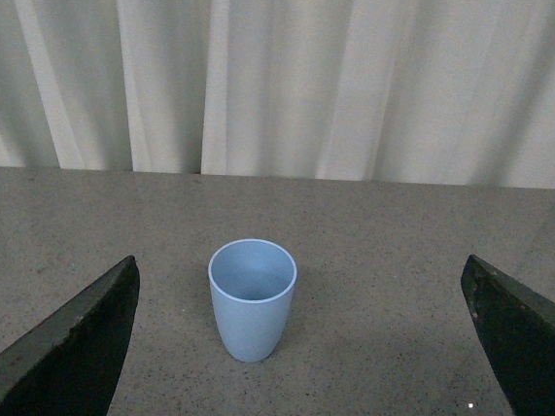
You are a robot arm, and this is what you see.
side shift to align with the blue cup = 0.016 meters to the left
the blue cup along-axis offset from the fingertips = 0.221 meters
the blue cup above/below tool axis (wrist cam) = 0.201 meters down
